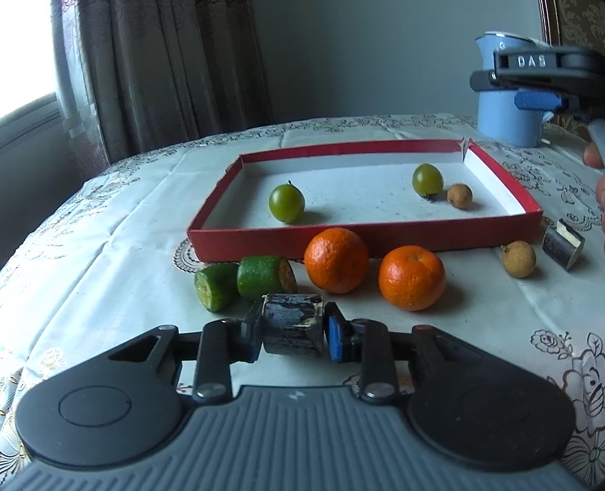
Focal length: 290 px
Could you estimate how much farther the surface at (61, 225) is from the camera than the surface at (415, 278)? Tell me briefly.
Answer:
20.5 centimeters.
camera to the red tray @ (368, 237) distance pls
Tell me briefly.
Answer:
Roughly 20.7 centimeters from the viewpoint.
Tell me how far it is between the red tray @ (368, 237) and the surface at (497, 119). Tell me briefly.
Answer:
I get 46.9 centimeters.
What's the range from the camera to the longan @ (459, 195)? Tell me briefly.
Answer:
About 25.2 centimeters.
Say the depth of the surface at (93, 290). Tell me briefly.
Answer:
Roughly 22.4 centimeters.
How far away does the surface at (138, 374) sit from the point where this was shot? Tell me briefly.
Answer:
6.1 centimeters.
Q: distance between the longan @ (459, 195) and the surface at (415, 278)? Tell me briefly.
Answer:
The distance is about 14.4 centimeters.
